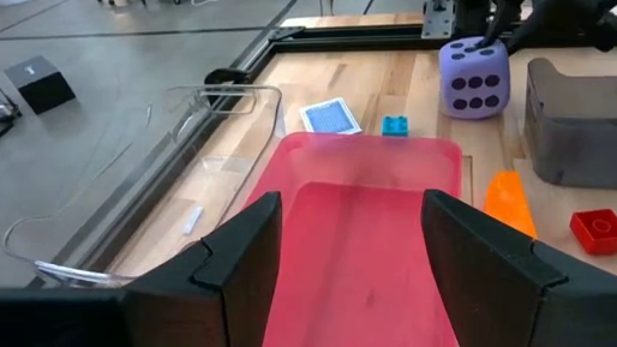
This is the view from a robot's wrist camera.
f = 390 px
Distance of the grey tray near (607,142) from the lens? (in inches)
13.7 in
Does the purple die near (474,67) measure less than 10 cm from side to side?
Yes
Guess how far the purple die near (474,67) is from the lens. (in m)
0.454 m
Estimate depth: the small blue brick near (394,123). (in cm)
49.1 cm
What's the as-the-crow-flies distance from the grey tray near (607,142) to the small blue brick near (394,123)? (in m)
0.220 m
